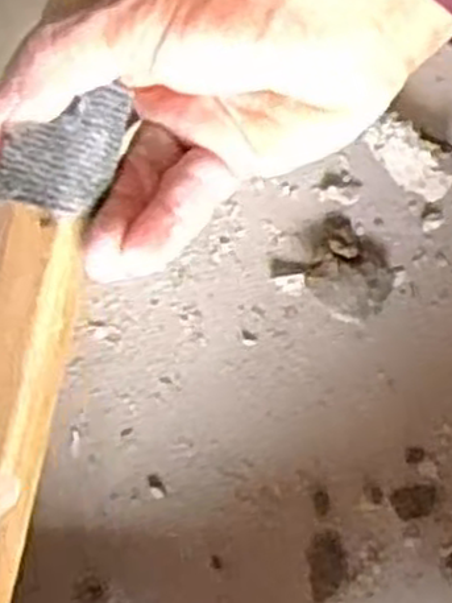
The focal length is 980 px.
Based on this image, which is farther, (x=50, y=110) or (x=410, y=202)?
(x=410, y=202)

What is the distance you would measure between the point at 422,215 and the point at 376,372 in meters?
0.07

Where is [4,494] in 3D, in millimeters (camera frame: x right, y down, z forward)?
(-68, 59, 311)

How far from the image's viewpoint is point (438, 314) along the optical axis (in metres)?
0.40

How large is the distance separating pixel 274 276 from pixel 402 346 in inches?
2.29

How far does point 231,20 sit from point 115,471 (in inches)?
7.66

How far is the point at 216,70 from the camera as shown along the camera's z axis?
0.28 meters

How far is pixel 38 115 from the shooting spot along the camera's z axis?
0.29m

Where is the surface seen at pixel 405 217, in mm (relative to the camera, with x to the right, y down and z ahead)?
(74, -35, 400)

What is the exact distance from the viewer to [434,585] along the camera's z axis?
383mm

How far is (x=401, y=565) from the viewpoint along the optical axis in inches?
15.13

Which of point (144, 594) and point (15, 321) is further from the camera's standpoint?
point (144, 594)

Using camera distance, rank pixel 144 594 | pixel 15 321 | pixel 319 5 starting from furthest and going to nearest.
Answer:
pixel 144 594 → pixel 15 321 → pixel 319 5

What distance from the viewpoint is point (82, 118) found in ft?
0.97

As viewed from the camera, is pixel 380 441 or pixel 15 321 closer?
pixel 15 321

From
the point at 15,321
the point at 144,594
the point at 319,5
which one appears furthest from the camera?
the point at 144,594

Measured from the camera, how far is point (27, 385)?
1.006ft

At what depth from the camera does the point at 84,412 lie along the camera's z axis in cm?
39.5

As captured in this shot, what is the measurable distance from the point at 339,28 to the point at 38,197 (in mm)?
104

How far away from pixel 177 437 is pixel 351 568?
8.3 centimetres

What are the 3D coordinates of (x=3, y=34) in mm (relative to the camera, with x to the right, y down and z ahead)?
(-92, -110, 401)

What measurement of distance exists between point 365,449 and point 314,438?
0.067ft

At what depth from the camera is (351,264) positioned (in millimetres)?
389
